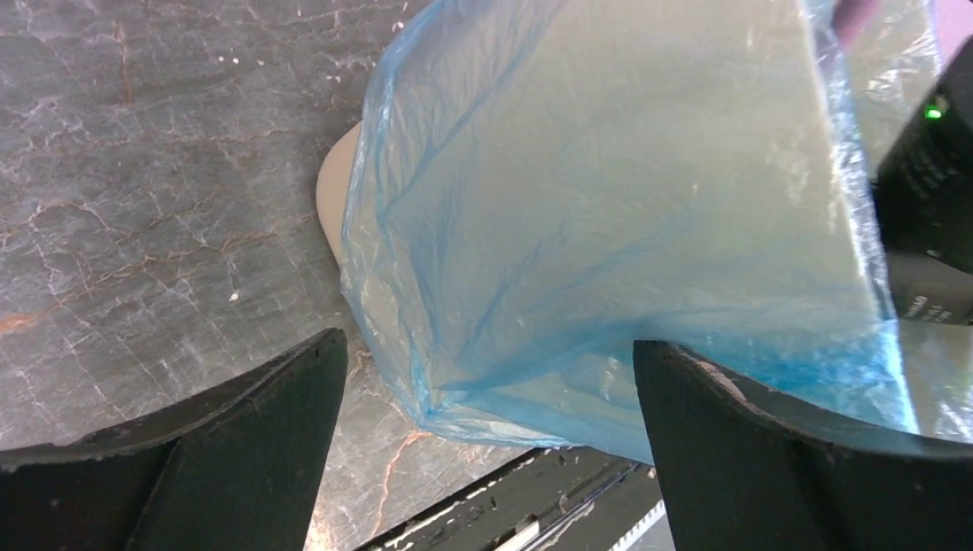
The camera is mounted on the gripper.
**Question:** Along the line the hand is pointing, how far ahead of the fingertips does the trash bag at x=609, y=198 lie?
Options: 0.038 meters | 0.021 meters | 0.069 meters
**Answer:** 0.021 meters

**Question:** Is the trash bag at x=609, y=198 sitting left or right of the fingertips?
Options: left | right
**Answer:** right

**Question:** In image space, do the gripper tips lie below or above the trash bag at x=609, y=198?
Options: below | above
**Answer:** below

